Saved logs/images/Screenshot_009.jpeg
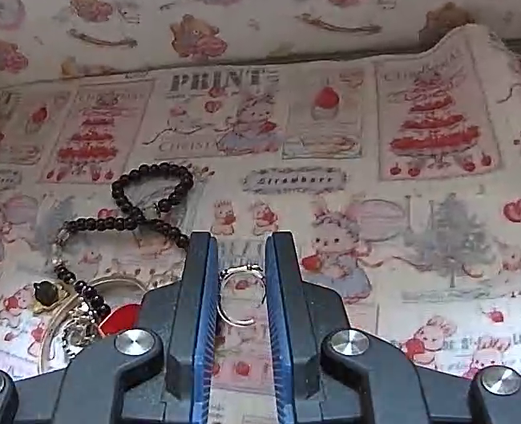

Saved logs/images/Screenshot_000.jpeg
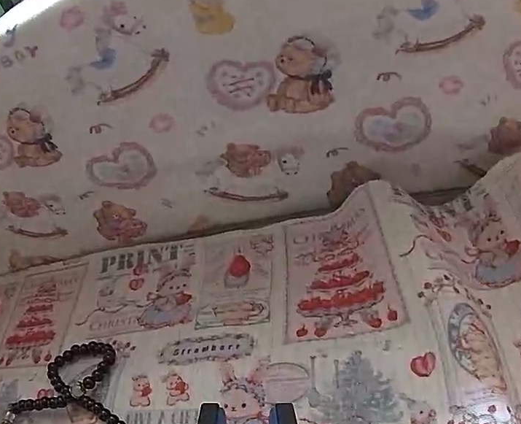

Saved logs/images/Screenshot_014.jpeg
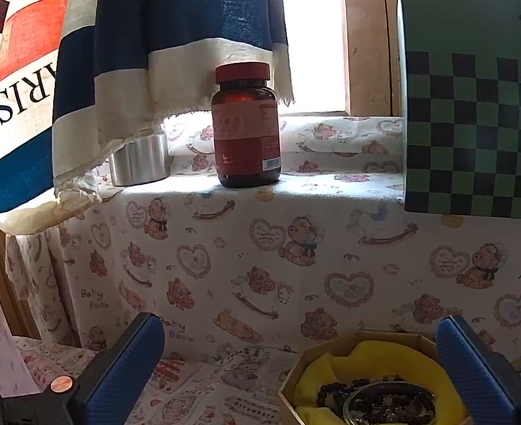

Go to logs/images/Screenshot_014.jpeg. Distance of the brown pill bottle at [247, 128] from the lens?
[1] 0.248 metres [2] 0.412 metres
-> [1] 0.248 metres
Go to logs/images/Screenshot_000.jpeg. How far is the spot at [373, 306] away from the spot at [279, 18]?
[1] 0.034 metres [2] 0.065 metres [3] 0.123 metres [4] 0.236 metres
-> [3] 0.123 metres
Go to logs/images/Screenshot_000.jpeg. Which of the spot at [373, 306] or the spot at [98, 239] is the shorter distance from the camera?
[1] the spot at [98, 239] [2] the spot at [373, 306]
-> [2] the spot at [373, 306]
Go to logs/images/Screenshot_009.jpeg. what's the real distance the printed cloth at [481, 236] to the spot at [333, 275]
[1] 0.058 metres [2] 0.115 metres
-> [1] 0.058 metres
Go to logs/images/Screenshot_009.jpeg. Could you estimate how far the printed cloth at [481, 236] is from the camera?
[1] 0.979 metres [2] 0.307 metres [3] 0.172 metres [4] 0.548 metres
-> [3] 0.172 metres
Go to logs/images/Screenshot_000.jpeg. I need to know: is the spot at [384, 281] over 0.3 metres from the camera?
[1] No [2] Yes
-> [1] No
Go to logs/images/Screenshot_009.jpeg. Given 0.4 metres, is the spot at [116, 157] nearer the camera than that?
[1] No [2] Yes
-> [2] Yes
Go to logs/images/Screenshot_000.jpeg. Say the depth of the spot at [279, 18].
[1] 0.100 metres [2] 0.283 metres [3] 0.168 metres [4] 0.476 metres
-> [3] 0.168 metres
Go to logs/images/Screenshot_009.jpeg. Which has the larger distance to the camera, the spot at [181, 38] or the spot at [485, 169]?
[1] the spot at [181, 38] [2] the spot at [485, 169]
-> [1] the spot at [181, 38]
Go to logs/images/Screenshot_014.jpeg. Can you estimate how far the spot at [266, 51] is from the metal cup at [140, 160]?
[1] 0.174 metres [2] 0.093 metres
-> [1] 0.174 metres
